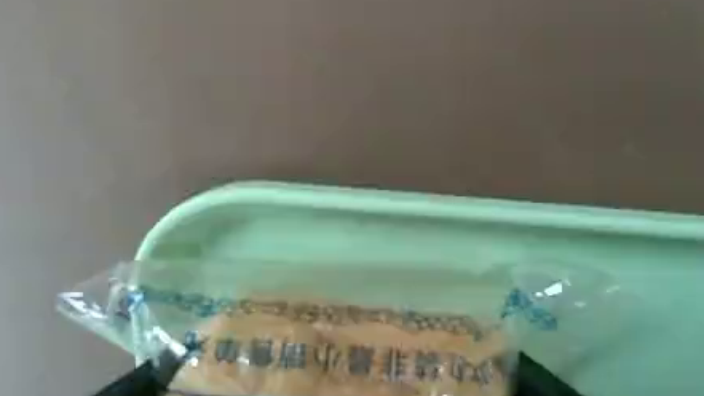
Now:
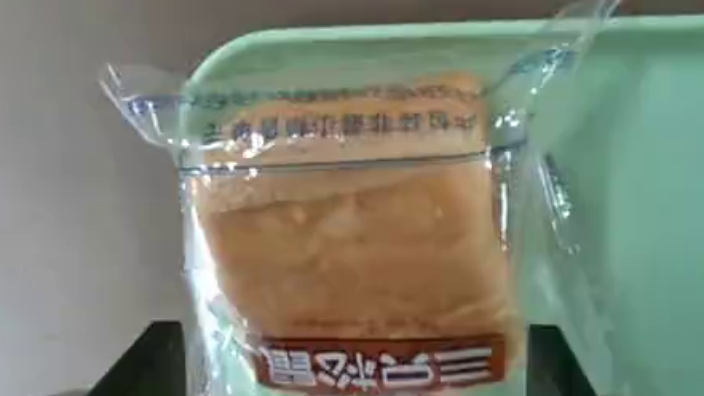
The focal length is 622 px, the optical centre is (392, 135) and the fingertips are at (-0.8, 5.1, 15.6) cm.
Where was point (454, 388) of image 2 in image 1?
out of view
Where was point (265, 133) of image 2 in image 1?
[256, 357]
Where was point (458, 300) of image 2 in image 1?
out of view
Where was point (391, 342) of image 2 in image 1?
out of view
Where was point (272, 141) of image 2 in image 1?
[264, 369]
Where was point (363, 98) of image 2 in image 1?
[374, 322]
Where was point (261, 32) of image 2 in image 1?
[241, 187]
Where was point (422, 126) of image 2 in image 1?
[440, 374]
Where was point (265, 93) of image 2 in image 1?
[260, 301]
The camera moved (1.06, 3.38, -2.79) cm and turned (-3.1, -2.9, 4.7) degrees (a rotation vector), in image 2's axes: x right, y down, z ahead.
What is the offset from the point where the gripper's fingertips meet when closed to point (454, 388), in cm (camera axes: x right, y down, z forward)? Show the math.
Same point in image 1: out of view, so can't triangulate
Estimated depth ~ 15.4 cm
Right of the camera = (x - centre x) * depth / focal length = (454 - 392) * 15.4 / 622 = 1.5 cm
Down from the camera = (y - centre y) * depth / focal length = (388 - 135) * 15.4 / 622 = 6.3 cm
From the fingertips = (right, down, depth) - fingertips = (1.5, 6.3, 15.4) - (-0.8, 5.1, 15.6) = (2.3, 1.2, -0.2) cm
Would closing now pinch that exact spot? maybe
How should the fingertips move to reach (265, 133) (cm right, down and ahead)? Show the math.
Same point in image 1: (256, 357)
Lens distortion: small
Corrected for the turn = (256, 357) rotated by (3.1, 2.9, -4.7) degrees = (307, 327)
Disparity in y = 327 - 133 = 194 px
Pixels from centre = 327 - 135 = 192 px
Depth = (focal length * move down - pixels from centre * move ahead) / disparity = (622 * 3.38 - 192 * (-2.79)) / 194 = (2102.36 - (-535.68)) / 194 = 2638.04 / 194 = 13.6 cm
Right of the camera = (x - centre x) * depth / focal length = (265 - 392) * 13.6 / 622 = -2.8 cm
Down from the camera = (y - centre y) * depth / focal length = (133 - 135) * 13.6 / 622 = 0.0 cm
From the fingertips = (right, down, depth) - fingertips = (-2.8, 0.0, 13.6) - (-0.8, 5.1, 15.6) = (-2.0, -5.1, -2.0) cm
Would closing now pinch that exact spot? no
